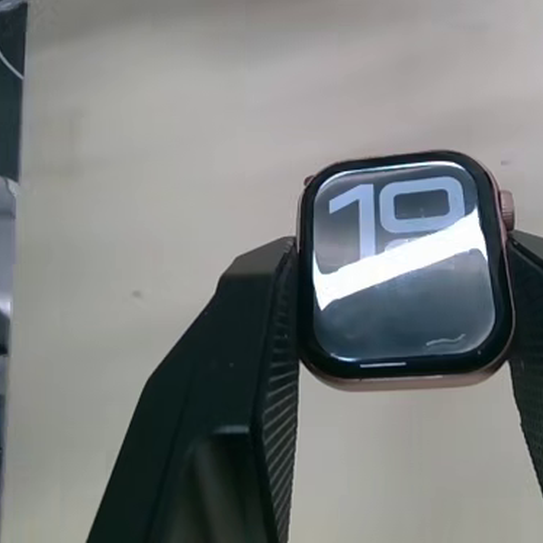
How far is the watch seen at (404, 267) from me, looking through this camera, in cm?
8.8 cm.
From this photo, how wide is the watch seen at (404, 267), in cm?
3.1 cm.
